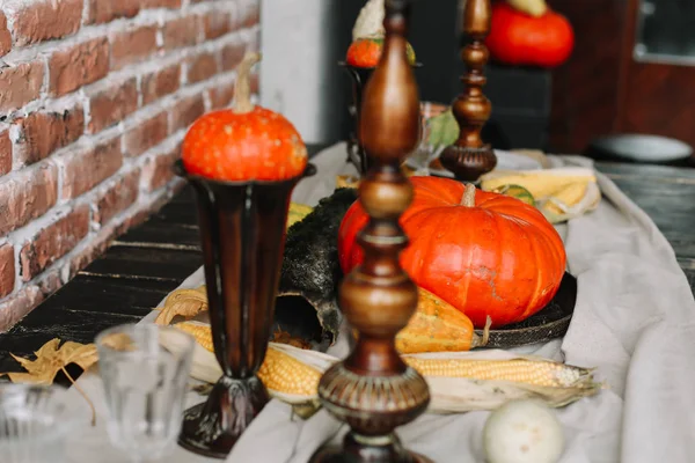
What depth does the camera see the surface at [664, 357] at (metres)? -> 1.35 m
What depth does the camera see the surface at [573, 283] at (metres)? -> 1.51 m
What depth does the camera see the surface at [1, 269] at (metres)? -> 1.45 m
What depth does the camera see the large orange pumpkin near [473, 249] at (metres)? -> 1.37 m
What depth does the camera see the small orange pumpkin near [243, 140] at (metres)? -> 1.09 m
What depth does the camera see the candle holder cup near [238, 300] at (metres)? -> 1.12 m
